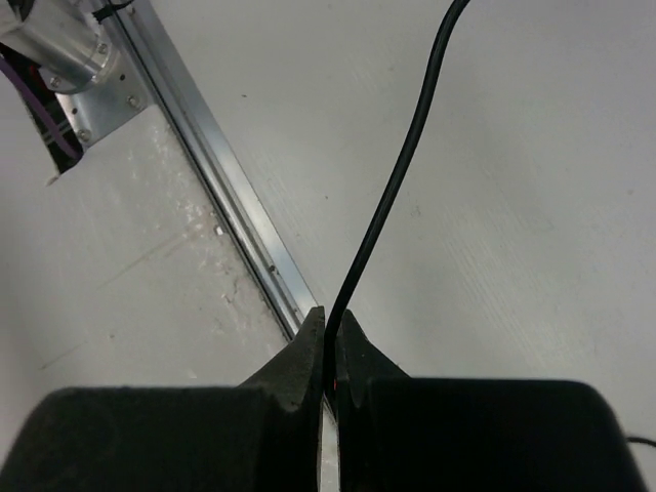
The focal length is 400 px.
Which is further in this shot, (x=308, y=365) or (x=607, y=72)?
(x=607, y=72)

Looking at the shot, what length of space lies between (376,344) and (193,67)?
0.312m

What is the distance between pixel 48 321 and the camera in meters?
0.393

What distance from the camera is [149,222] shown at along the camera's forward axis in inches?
14.91

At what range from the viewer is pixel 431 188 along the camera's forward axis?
344mm

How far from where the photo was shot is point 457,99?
34.4 centimetres

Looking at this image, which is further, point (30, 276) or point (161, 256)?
point (30, 276)

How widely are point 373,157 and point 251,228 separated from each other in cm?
12.6

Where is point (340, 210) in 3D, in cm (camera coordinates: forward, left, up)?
(35.5, -0.7, 3.4)

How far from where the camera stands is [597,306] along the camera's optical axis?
1.042ft

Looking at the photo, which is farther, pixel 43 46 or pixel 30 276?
pixel 30 276

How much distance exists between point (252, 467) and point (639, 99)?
16.05 inches

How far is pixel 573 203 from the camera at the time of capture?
325 mm

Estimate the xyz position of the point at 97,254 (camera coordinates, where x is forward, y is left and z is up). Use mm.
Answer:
(387, 228, -6)

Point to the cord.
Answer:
(402,169)

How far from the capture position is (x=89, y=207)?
39.1cm

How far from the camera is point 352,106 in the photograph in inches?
14.11

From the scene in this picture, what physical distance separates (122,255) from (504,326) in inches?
13.79
